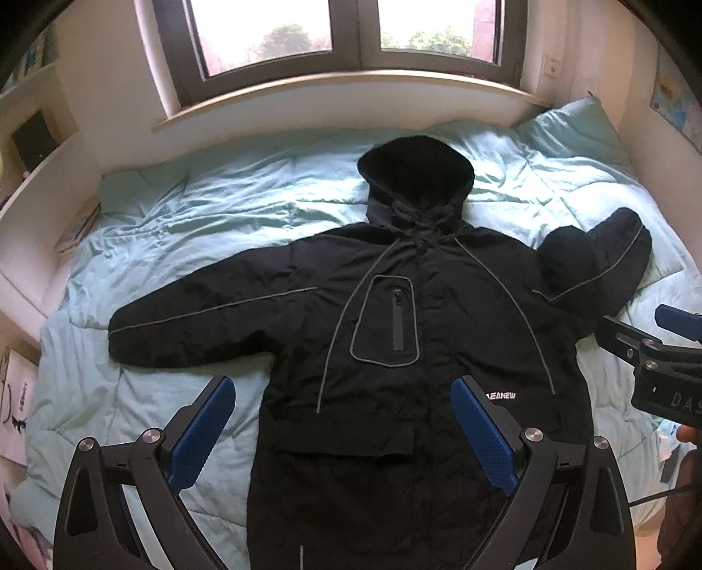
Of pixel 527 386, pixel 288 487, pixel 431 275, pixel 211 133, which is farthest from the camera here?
pixel 211 133

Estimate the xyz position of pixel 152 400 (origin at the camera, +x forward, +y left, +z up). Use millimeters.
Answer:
(345, 327, -170)

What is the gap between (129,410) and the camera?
334 millimetres

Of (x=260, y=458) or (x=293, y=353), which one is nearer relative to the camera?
(x=260, y=458)

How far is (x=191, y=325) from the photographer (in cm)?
39.9

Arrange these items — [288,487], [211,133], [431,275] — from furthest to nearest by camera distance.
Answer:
[211,133] > [431,275] > [288,487]

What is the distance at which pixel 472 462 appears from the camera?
0.264 meters

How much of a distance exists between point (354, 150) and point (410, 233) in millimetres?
327

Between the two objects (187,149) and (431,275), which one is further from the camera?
(187,149)

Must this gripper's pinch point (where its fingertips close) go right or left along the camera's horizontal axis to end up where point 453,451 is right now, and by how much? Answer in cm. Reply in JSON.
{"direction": "right", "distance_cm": 13.5}

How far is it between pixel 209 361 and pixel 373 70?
0.826 meters

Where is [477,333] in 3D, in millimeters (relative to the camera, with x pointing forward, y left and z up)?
(379, -200, -53)

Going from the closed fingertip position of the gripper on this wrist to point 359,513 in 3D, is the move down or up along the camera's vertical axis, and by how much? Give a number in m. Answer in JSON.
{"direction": "down", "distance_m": 0.209}

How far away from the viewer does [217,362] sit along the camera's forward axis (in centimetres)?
38.3

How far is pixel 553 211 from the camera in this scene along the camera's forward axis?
0.496 meters

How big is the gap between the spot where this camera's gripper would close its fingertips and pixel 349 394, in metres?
0.230

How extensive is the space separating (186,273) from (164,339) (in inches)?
6.04

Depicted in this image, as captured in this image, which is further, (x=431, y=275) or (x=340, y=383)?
(x=431, y=275)

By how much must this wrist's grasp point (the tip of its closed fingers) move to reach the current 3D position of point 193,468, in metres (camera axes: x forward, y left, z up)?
(-0.062, 0.053, -0.024)

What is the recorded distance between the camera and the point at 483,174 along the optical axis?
57.9 centimetres

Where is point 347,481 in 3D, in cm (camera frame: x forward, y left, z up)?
(26.0, -0.1, -20.9)

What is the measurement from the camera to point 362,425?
315mm

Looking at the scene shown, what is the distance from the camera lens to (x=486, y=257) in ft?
1.485

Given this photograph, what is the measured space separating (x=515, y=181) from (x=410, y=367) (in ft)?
1.963

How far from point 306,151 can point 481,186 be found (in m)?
0.467

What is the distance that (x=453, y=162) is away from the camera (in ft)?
1.580

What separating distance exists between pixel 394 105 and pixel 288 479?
0.874 metres
